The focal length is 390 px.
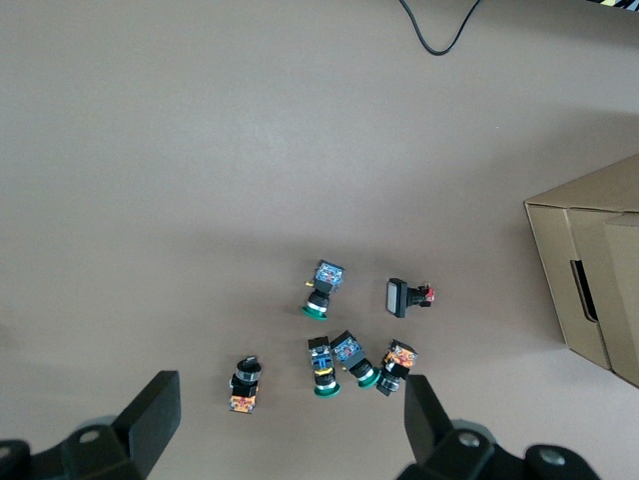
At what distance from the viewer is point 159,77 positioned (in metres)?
0.499

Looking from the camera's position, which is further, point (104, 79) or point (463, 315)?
point (463, 315)

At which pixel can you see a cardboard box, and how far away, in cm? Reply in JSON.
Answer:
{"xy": [588, 265], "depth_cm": 46.8}

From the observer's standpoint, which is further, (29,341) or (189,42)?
(29,341)

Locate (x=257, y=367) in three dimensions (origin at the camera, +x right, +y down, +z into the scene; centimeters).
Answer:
(-9.2, 17.8, 54.7)

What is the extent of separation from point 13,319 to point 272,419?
38.7 cm

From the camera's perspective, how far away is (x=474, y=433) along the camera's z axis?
0.107 meters

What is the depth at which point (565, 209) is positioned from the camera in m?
0.471

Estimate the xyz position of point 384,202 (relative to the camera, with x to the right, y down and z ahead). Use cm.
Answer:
(8.8, -5.5, 54.5)

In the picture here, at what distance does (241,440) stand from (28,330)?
0.338 meters

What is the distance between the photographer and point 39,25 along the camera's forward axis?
0.480 meters

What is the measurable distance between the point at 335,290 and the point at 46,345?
1.353 feet

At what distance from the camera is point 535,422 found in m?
0.612

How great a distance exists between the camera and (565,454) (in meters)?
0.095

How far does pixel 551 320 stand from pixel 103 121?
2.307 ft

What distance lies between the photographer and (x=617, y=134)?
0.558 m

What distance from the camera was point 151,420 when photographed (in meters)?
0.124
